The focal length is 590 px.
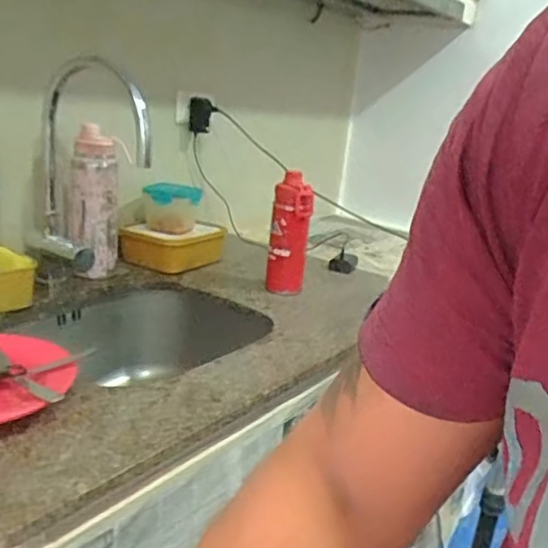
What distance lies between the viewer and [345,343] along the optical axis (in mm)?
920

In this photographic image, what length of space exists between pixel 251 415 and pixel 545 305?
1.932ft

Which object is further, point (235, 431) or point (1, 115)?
point (1, 115)

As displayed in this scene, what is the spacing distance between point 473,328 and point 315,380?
2.142 ft

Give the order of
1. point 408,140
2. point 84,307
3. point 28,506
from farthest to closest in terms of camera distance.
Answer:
point 408,140 > point 84,307 > point 28,506

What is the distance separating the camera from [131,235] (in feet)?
3.85

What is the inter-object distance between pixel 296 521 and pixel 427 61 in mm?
1645

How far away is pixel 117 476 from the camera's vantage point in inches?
22.62

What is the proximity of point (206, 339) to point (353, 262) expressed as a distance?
375mm

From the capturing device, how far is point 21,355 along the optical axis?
73.2 cm

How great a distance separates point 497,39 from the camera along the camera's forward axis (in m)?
1.68

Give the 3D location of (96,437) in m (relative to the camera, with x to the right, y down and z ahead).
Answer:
(-0.186, 0.171, 0.624)

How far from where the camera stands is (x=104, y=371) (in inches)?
43.66

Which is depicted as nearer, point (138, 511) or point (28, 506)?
point (28, 506)

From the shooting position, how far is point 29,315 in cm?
96.7

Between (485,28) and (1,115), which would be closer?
(1,115)

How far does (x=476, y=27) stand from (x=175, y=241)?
106.6 cm

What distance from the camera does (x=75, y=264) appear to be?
1.05m

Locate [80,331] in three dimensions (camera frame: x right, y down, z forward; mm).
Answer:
(-341, 102, 1062)

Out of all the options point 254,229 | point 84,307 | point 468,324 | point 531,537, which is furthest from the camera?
point 254,229

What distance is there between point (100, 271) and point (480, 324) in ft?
3.12

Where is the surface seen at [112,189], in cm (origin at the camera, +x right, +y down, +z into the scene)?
(-28.7, -15.0, 108.6)

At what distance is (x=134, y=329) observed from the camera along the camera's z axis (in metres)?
1.12
